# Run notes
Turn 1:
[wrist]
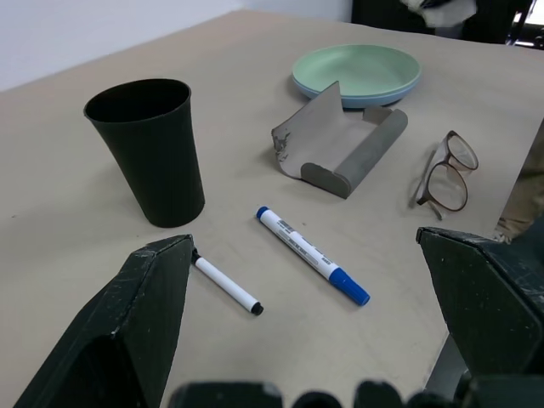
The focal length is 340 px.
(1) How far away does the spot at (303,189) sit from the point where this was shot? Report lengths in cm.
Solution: 34.0 centimeters.
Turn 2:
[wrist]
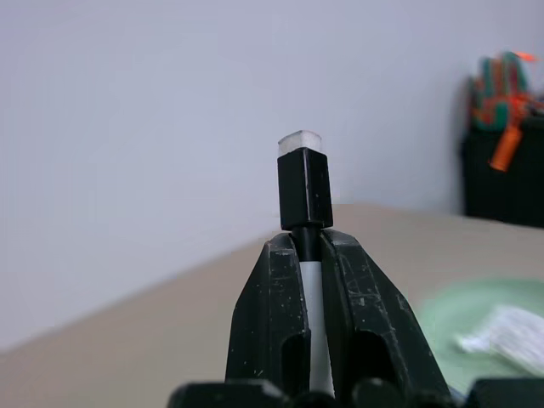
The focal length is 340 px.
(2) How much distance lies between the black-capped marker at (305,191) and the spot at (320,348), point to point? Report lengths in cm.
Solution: 4.5 centimeters.
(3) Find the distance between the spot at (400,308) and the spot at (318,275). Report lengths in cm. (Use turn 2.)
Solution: 3.0 centimeters.
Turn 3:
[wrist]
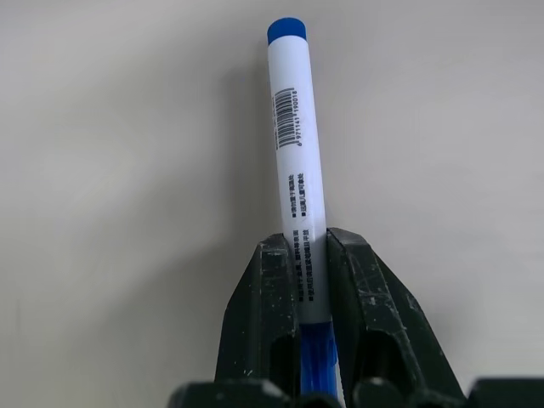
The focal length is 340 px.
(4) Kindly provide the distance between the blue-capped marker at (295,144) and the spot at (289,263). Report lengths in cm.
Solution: 3.7 centimeters.
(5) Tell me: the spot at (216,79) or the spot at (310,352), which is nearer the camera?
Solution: The spot at (310,352).
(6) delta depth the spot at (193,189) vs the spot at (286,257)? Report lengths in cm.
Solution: 5.1 centimeters.
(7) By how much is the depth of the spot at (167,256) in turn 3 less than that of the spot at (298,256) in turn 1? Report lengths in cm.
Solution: 14.9 centimeters.
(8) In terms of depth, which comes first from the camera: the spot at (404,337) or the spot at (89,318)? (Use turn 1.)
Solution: The spot at (89,318).
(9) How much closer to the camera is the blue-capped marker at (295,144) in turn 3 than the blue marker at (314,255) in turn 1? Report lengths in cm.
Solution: 16.3 centimeters.
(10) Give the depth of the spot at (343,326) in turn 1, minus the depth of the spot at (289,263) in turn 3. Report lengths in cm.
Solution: 15.1 centimeters.
